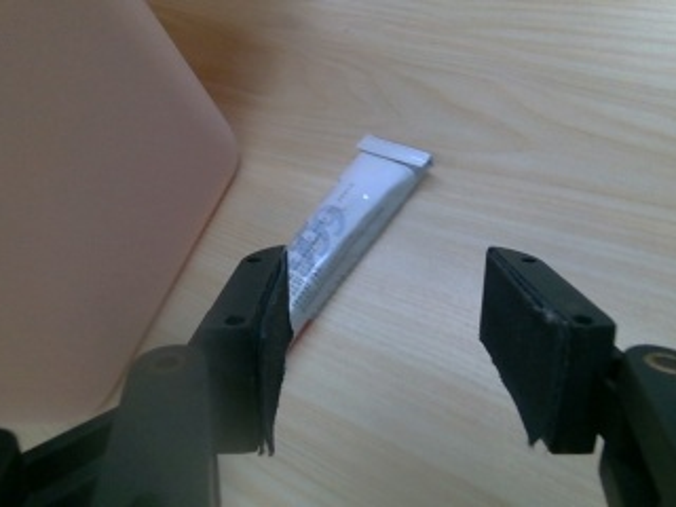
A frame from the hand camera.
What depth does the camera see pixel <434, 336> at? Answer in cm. ~16.9 cm
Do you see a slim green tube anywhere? no
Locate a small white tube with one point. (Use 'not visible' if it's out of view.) <349, 222>
